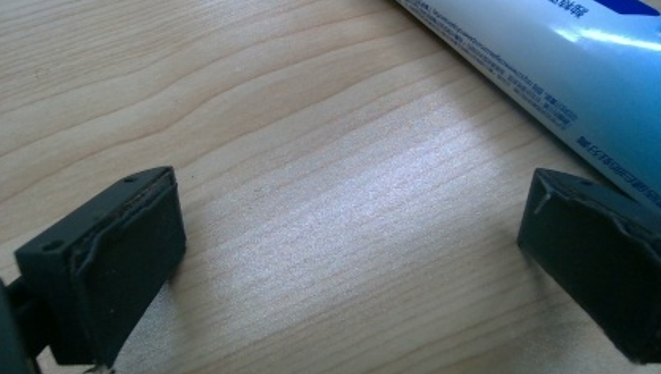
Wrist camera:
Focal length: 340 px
Question: Give me the range from the camera to the spot at (558, 91).
Answer: 0.096 metres

Question: Which sits closer to the camera, the spot at (385, 292) or the spot at (76, 15), in this frame?
Answer: the spot at (385, 292)

Question: Calculate the distance from the spot at (160, 15) to the spot at (558, 91).
Answer: 0.139 metres

Question: Give me the depth of the spot at (330, 346).
Answer: 0.089 metres

